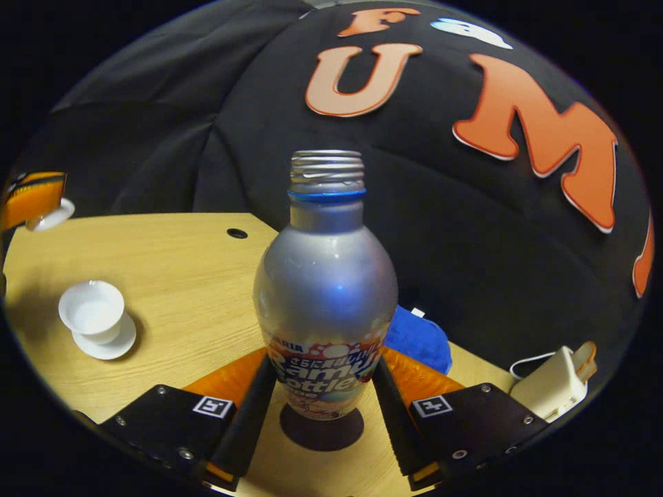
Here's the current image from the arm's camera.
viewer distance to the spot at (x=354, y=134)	0.339 m
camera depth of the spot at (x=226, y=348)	0.175 m
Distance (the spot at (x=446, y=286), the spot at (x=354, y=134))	0.323 m
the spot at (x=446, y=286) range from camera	0.303 m
